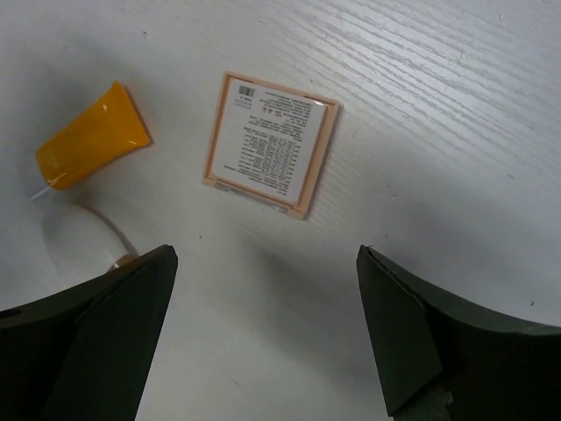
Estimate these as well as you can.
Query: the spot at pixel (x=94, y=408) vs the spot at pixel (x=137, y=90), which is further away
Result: the spot at pixel (x=137, y=90)
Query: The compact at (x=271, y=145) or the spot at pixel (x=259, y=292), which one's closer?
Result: the compact at (x=271, y=145)
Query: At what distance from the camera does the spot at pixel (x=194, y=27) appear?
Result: ~20.9cm
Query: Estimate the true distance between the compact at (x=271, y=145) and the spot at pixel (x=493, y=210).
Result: ~12.3cm
